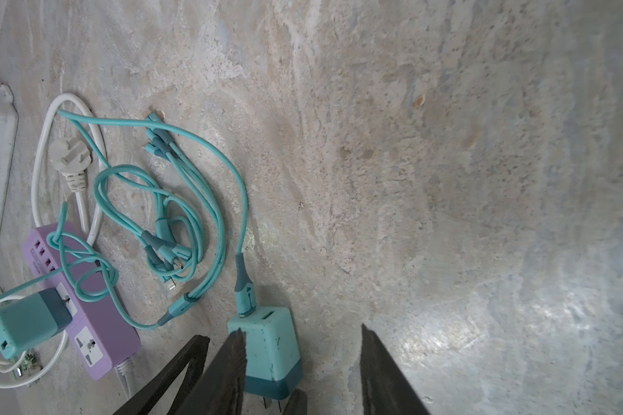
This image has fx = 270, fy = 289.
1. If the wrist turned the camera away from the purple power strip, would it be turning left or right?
right
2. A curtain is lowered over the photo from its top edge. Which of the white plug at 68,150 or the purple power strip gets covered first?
the white plug
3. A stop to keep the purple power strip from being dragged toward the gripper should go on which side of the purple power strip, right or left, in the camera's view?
right
